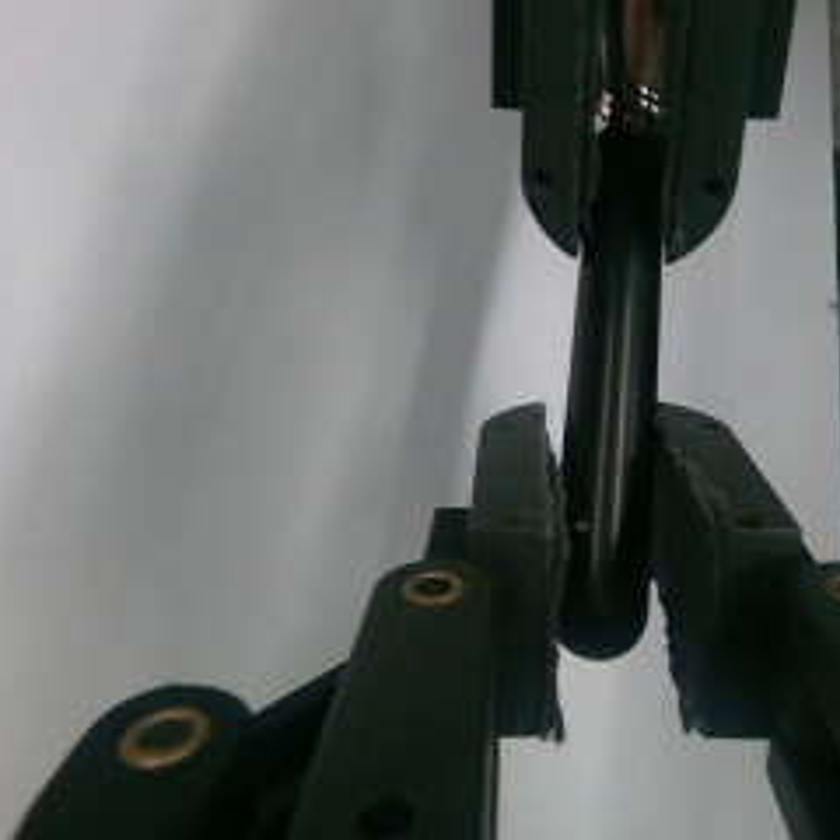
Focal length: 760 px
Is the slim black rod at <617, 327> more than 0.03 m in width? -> no
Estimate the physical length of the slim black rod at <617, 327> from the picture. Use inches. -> I'd say 2.5 in.
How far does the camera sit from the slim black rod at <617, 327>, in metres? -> Approximately 0.092 m.
